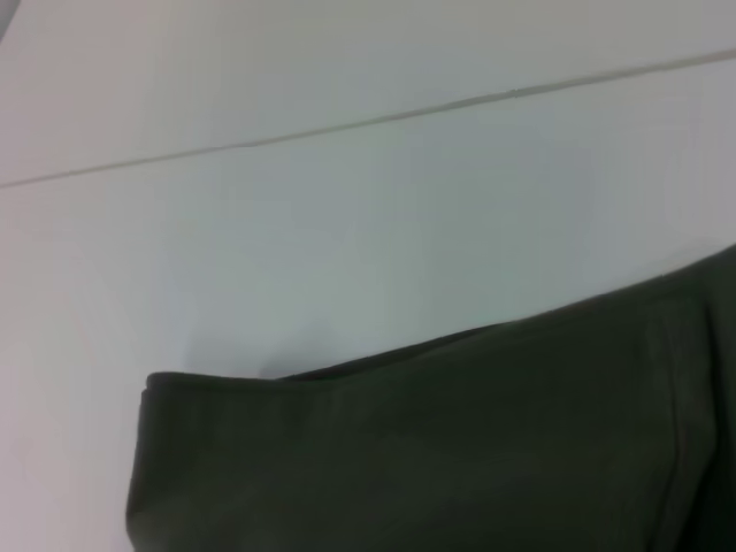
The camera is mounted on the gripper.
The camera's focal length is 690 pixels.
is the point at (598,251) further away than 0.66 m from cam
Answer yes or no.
no
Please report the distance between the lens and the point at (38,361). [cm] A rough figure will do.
44 cm.
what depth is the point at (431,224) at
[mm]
I'd estimate 323 mm.
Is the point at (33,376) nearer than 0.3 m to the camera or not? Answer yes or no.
no
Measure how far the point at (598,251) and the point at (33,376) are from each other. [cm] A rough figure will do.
Looks like 35 cm.
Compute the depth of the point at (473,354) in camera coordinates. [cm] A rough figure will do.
28 cm from the camera.
